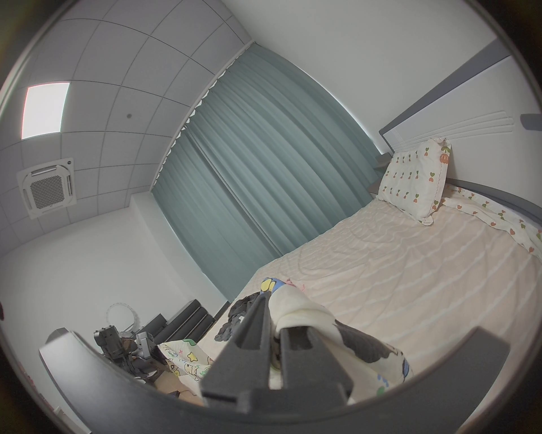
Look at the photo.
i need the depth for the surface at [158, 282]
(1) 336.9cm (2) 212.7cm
(2) 212.7cm

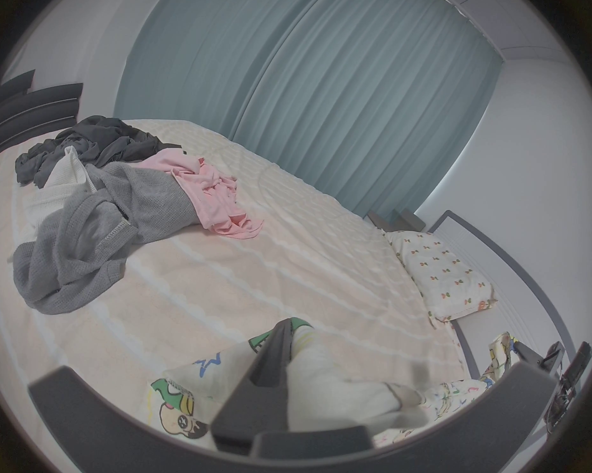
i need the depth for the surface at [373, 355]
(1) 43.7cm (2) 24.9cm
(2) 24.9cm

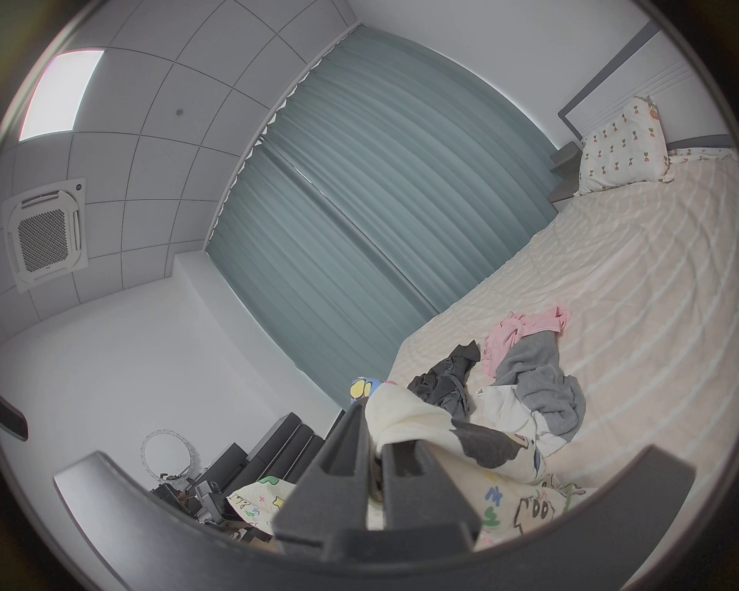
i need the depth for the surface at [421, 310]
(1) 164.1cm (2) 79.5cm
(1) 164.1cm

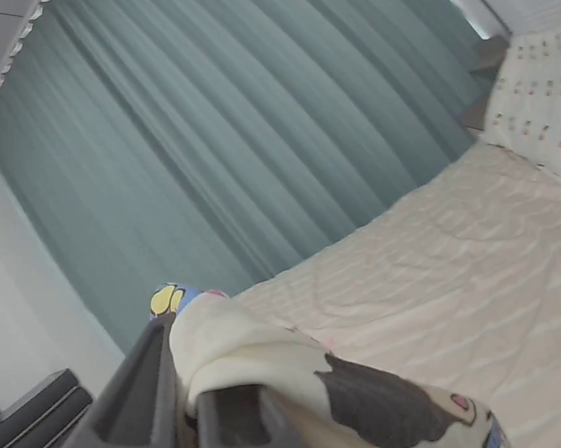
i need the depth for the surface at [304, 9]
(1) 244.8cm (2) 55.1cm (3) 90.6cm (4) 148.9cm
(4) 148.9cm

